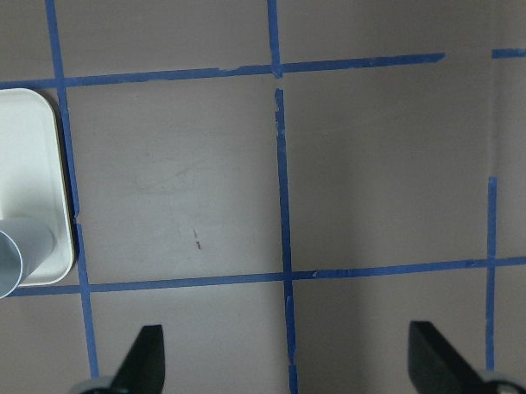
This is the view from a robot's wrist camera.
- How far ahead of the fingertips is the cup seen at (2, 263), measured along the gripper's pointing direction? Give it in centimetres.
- 27.5 cm
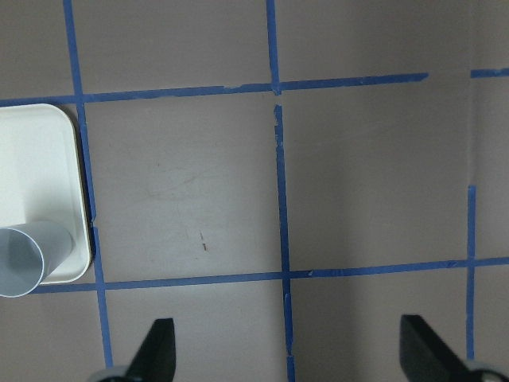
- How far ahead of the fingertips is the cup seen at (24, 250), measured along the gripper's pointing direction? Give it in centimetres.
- 28.6 cm
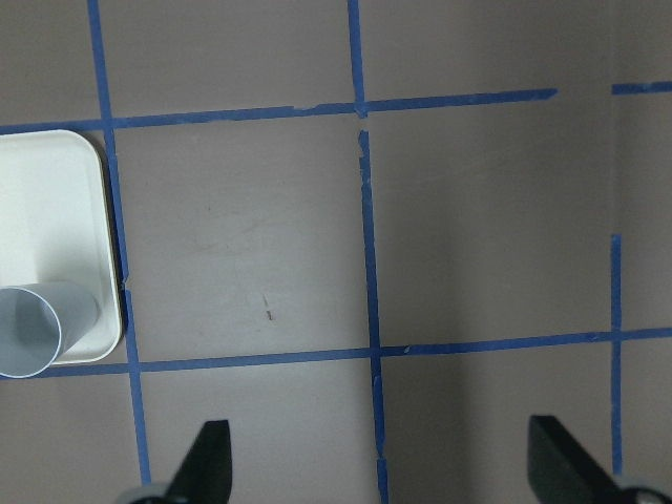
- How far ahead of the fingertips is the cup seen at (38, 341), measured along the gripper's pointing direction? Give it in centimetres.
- 28.5 cm
